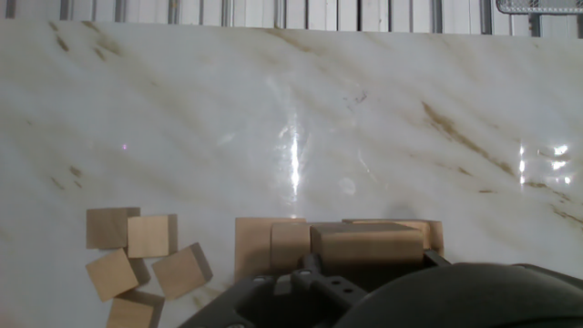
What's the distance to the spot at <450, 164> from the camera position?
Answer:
The camera is separated from the spot at <450, 164> by 0.351 m.
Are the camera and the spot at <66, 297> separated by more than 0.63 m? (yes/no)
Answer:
No
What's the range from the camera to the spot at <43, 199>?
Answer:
The spot at <43, 199> lies at roughly 0.330 m from the camera.
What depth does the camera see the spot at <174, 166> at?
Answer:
In this image, the depth of the spot at <174, 166> is roughly 0.338 m.
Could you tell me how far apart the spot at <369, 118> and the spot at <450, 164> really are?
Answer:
A string stretched from the spot at <369, 118> to the spot at <450, 164> would measure 0.079 m.
